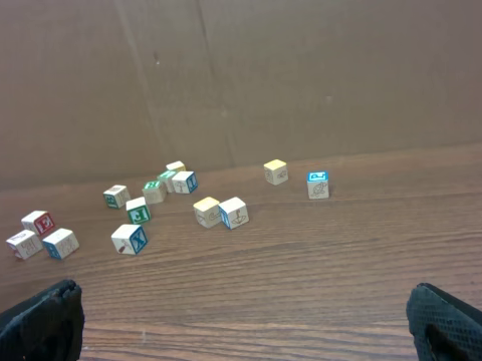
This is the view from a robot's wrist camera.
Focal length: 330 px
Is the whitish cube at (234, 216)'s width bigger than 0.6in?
yes
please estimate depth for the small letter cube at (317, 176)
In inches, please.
19.0in
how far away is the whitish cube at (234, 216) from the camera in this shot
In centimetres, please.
45.2cm
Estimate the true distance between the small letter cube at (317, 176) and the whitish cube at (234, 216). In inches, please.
5.4in
